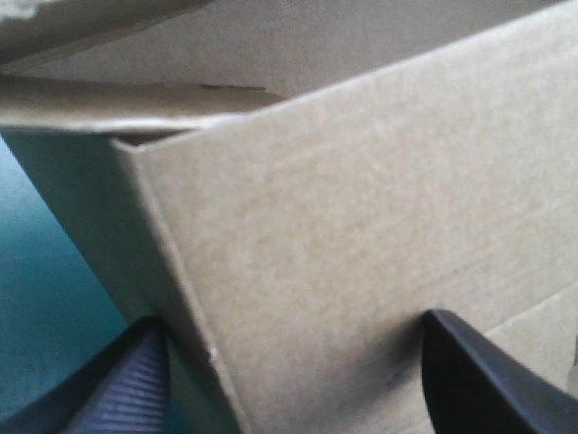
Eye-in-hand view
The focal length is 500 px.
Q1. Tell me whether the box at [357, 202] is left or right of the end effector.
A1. Right

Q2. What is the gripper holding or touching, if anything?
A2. Possibly the cardboard box; contact isn't clear

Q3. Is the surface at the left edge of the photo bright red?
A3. No, the surface at the left edge is a dark blue-green.

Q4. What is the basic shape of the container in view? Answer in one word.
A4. Rectangular

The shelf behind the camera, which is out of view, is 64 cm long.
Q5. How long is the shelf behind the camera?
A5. The shelf behind the camera is 64 cm long.

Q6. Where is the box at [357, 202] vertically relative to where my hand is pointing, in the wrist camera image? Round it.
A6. Up: 4 centimetres

